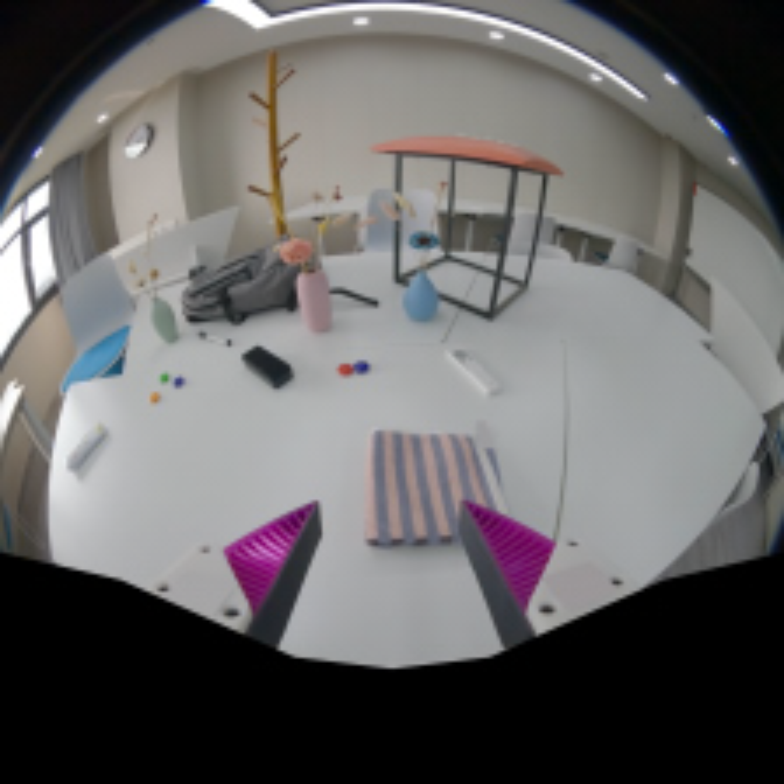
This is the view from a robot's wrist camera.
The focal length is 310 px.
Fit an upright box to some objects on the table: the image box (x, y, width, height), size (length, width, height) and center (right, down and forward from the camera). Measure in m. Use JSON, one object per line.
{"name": "striped cloth", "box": [364, 430, 130, 116], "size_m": [0.177, 0.172, 0.026], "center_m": [0.052, 0.133, 0.424]}

